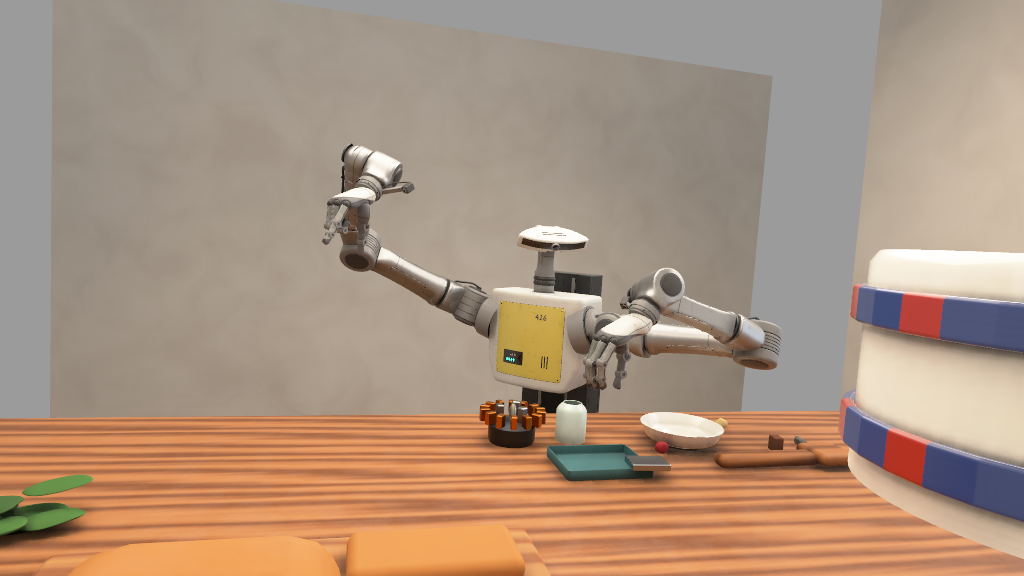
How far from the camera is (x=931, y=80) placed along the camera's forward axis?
8.914 feet

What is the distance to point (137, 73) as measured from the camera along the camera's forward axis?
356.0cm

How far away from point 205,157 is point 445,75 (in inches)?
62.05

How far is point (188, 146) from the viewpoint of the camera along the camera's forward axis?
366.0 centimetres

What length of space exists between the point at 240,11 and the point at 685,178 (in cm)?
315.1

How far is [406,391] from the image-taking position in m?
4.12

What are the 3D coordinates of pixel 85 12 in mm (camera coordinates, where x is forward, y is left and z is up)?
(3470, 2435, 1573)

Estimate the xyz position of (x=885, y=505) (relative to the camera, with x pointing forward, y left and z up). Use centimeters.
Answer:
(113.3, -69.6, -40.5)

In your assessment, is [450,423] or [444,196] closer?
[450,423]

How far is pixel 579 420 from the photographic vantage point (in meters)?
1.36

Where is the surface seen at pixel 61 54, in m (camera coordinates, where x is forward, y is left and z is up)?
(3.459, 2.564, 1.329)

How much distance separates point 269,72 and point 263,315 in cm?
150.5

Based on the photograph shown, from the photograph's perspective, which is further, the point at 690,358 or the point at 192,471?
the point at 690,358

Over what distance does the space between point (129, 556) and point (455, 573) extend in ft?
1.15

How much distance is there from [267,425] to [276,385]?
2740 millimetres

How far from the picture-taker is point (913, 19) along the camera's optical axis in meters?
2.82

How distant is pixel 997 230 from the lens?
2.41 metres

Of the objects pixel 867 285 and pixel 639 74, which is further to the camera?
pixel 639 74

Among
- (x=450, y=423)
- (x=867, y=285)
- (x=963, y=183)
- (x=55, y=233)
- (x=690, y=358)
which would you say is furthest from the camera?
(x=690, y=358)

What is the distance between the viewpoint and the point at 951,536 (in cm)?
101.9

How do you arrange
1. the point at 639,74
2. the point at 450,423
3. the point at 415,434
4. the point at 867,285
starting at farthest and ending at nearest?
the point at 639,74, the point at 450,423, the point at 415,434, the point at 867,285

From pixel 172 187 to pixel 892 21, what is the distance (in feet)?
13.14

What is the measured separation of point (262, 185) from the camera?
3.78m
